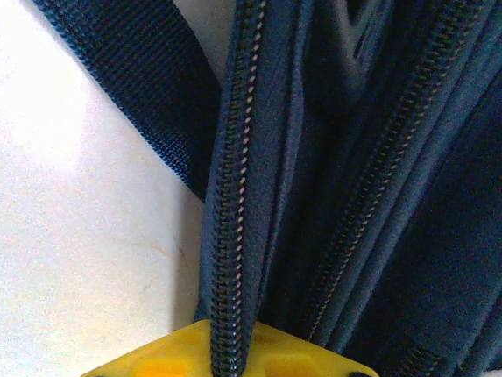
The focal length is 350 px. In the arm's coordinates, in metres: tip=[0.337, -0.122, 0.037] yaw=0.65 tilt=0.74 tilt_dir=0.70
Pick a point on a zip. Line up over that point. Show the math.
Zip: pixel (228, 355)
Going straight down, the gripper lands at: (184, 303)
Offset right in the image ≈ -0.015 m (measured in the arm's xy plane; from this camera angle, the point appears right of the landing spot)
Offset up in the image ≈ 0.016 m (measured in the arm's xy plane; from this camera angle, the point appears below the landing spot)
Image right, in the arm's axes = (cos(yaw), sin(yaw)) = (cos(0.65), sin(0.65)) = (0.796, 0.605)
Image up, in the arm's axes = (-sin(yaw), cos(yaw)) = (-0.605, 0.796)
Move = offset right · image right + offset up · image up = -0.015 · (0.796, 0.605) + 0.016 · (-0.605, 0.796) = (-0.022, 0.004) m
New position = tip + move = (0.337, -0.122) + (-0.022, 0.004) = (0.315, -0.118) m
Distance to move = √((-0.022)² + 0.004²) = 0.022 m
Lined up already (within 0.02 m)? 0.022 ≥ 0.02, so no
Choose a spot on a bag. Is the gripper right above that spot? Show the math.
Bag: pixel (341, 160)
Going straight down, the gripper lands at: (184, 303)
Offset right in the image ≈ 0.029 m
Offset up in the image ≈ 0.046 m
Image right, in the arm's axes = (cos(yaw), sin(yaw)) = (cos(0.65), sin(0.65)) = (0.796, 0.605)
Image up, in the arm's axes = (-sin(yaw), cos(yaw)) = (-0.605, 0.796)
Move = offset right · image right + offset up · image up = 0.029 · (0.796, 0.605) + 0.046 · (-0.605, 0.796) = (-0.005, 0.054) m
New position = tip + move = (0.337, -0.122) + (-0.005, 0.054) = (0.332, -0.068) m
Distance to move = √((-0.005)² + 0.054²) = 0.054 m
Lined up (within 0.02 m)? 0.054 ≥ 0.02, so no
